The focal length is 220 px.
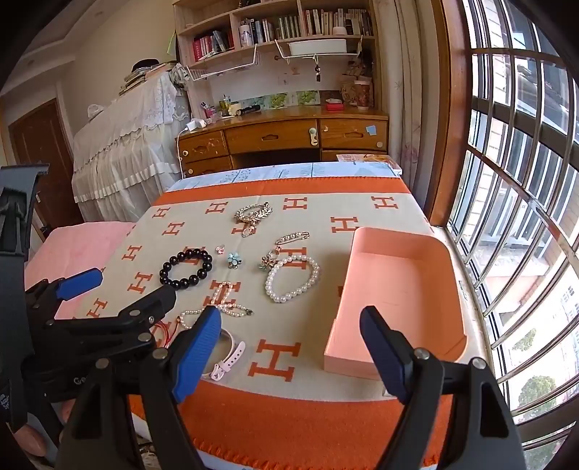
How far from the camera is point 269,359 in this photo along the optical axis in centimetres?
21.0

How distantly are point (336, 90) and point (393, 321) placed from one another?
1.501 m

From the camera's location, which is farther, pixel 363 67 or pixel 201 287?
pixel 363 67

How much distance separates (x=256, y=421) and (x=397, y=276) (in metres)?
0.235

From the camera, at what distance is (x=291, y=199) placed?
1.438 ft

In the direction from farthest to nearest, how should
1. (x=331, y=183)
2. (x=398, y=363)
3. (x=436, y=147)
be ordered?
(x=436, y=147), (x=331, y=183), (x=398, y=363)

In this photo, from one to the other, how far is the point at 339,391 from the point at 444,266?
18.1 centimetres

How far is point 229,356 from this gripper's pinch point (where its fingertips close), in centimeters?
12.0

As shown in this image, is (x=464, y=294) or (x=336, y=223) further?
(x=464, y=294)

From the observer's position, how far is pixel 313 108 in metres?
1.106

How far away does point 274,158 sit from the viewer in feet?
3.678

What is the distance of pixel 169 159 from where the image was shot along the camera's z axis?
1.184m

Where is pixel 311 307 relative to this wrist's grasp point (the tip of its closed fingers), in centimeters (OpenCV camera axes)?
(2.3, 3.1, 12.3)

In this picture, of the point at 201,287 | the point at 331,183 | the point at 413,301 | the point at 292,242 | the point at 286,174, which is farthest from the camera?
the point at 286,174

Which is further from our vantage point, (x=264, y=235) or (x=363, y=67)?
(x=363, y=67)

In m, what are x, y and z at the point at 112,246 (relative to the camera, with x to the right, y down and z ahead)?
(-0.699, -0.012, 0.662)

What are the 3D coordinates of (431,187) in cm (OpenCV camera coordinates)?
(60.7, -26.7, 78.5)

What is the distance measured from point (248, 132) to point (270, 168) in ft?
1.923

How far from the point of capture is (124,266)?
0.357 m

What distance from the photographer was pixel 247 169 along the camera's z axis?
60.9 cm

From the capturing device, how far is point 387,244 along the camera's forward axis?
26.9 centimetres

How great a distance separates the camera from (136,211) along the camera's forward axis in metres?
1.355

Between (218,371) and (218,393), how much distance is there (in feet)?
0.089

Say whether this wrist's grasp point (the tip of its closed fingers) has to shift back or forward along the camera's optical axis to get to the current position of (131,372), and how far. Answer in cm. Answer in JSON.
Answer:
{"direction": "back", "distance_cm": 7.1}

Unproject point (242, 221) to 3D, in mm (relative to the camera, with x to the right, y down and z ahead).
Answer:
(-88, -52, 399)

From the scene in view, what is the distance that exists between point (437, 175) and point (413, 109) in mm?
325

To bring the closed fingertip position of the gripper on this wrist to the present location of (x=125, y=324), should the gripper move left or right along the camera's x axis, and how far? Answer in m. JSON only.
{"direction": "left", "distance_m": 0.087}
